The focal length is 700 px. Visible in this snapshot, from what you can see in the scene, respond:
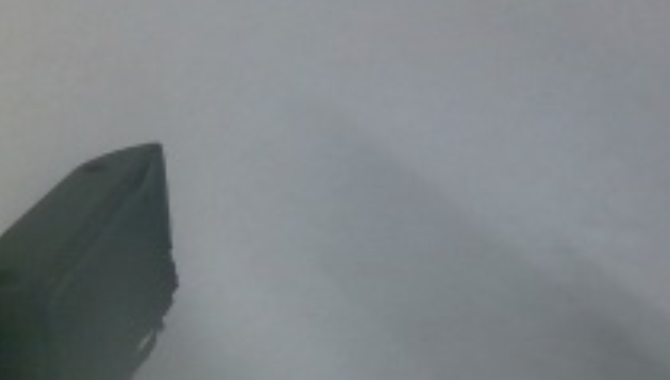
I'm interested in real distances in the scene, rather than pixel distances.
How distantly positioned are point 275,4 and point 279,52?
0.047 feet

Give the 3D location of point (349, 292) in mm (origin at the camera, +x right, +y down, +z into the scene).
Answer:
(3, 20, 138)

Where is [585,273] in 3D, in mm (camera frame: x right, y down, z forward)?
(47, 16, 131)

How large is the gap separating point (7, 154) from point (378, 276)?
9.3 centimetres

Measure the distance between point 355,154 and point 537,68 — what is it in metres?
0.044

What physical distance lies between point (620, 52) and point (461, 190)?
4.7cm

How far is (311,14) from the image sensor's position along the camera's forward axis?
0.166m

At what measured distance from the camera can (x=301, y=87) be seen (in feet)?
0.518

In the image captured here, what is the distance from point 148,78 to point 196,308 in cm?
5.9

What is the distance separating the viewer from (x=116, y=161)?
0.303 feet

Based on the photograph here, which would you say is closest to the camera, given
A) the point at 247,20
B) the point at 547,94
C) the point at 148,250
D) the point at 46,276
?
the point at 46,276

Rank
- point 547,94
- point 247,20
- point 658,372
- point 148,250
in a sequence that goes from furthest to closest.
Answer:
point 247,20 > point 547,94 > point 658,372 > point 148,250

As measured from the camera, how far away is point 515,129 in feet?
0.474

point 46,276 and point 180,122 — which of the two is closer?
point 46,276

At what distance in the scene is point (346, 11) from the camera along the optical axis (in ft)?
0.539

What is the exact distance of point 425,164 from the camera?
14.5 cm

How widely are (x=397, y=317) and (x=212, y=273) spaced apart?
1.53 inches

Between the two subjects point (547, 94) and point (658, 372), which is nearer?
point (658, 372)

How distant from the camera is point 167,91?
0.539ft

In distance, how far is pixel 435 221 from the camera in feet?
0.459

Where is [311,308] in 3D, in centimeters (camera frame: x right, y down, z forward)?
(-0.4, 2.3, 13.8)

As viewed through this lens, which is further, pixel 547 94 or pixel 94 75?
pixel 94 75

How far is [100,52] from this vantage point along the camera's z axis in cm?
17.3
